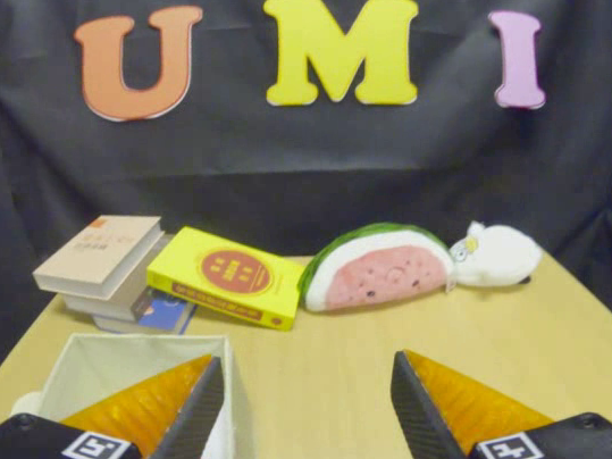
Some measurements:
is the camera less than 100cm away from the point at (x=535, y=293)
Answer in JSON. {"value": true}
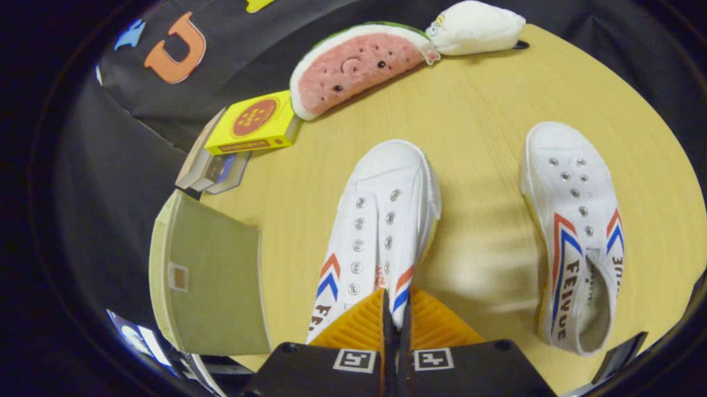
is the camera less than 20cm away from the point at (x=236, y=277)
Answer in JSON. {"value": false}
